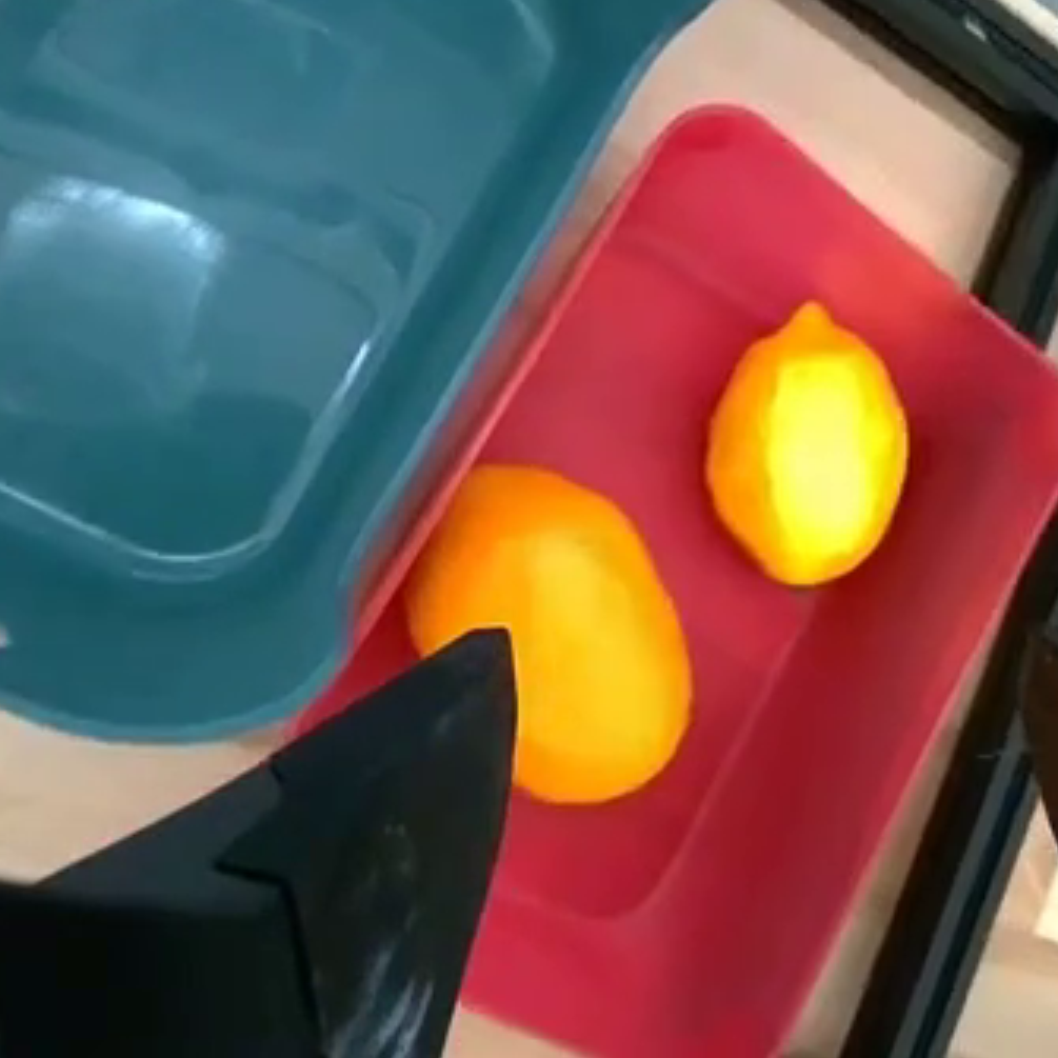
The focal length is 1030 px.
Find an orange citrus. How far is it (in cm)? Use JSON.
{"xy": [554, 630], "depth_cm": 21.6}
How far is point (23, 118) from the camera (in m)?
0.218
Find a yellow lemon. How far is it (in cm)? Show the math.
Position in the image: (806, 450)
Edge pixels: (737, 369), (882, 535)
Span in pixels = sqrt((882 - 737)^2 + (535 - 369)^2) = 220 px
Actual span: about 5.6 cm
Distance = focal length * actual span / span in pixels = 1030 * 5.6 / 220 = 26.2 cm
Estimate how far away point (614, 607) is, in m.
0.221
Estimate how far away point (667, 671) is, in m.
0.229
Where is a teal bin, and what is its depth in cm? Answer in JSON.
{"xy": [131, 244], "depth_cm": 22.7}
